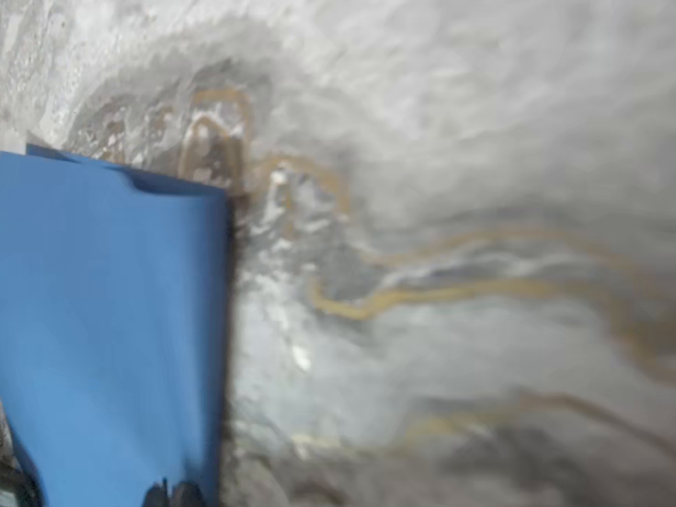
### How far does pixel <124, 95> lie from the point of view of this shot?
3.9 in

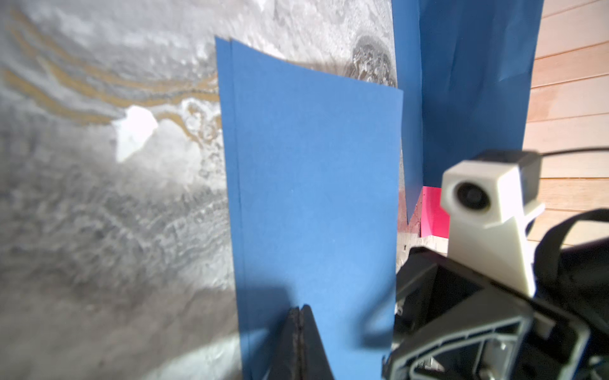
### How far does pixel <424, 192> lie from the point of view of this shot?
13.1 in

